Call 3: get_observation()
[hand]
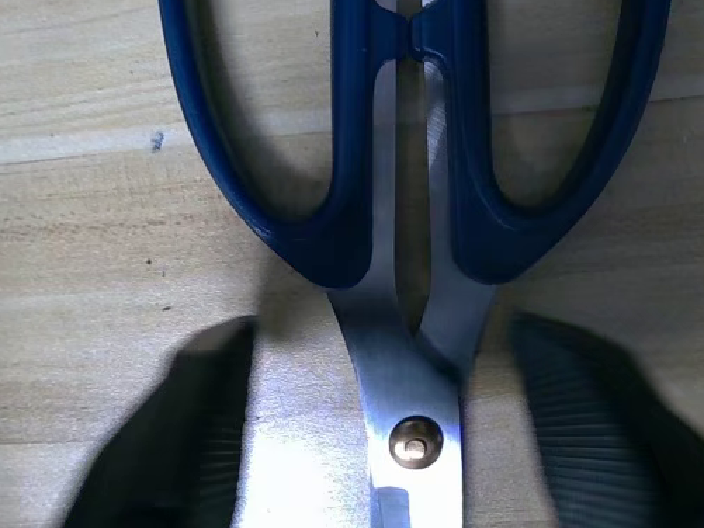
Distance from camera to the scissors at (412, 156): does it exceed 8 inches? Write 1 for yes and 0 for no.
0
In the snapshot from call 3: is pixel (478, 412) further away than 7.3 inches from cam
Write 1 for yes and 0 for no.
0
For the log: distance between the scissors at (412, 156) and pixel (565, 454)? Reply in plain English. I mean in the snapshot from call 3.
From the scissors at (412, 156) to pixel (565, 454) it is 2.2 inches.
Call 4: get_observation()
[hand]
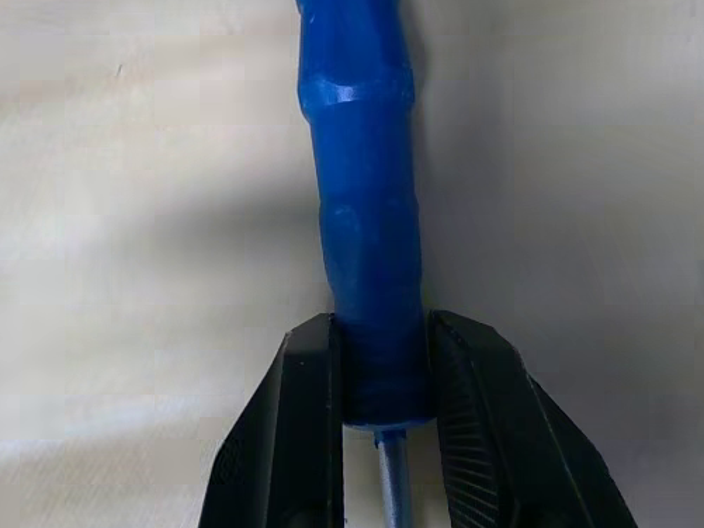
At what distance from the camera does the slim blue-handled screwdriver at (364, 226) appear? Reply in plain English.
From where the picture was taken, the slim blue-handled screwdriver at (364, 226) is about 3.6 inches away.
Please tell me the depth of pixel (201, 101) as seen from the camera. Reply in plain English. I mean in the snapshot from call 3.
Measured from the camera, pixel (201, 101) is 4.0 inches away.
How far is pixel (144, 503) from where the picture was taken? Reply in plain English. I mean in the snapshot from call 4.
The camera sees pixel (144, 503) at a depth of 4.1 inches.
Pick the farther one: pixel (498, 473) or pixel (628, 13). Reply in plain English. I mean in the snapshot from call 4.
Out of pixel (498, 473) and pixel (628, 13), the one further from the camera is pixel (628, 13).
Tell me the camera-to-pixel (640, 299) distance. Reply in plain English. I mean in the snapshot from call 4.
Relative to the camera, pixel (640, 299) sits at a depth of 4.1 inches.
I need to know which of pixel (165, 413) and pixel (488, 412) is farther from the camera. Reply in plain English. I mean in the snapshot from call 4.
Depth comparison of pixel (165, 413) and pixel (488, 412): the farther is pixel (165, 413).
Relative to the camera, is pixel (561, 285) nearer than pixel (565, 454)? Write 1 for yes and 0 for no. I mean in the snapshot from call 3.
0
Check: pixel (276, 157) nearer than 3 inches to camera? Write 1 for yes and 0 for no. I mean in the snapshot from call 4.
0
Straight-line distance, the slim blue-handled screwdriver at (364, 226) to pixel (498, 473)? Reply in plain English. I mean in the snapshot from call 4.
Going straight from the slim blue-handled screwdriver at (364, 226) to pixel (498, 473) covers 1.7 inches.
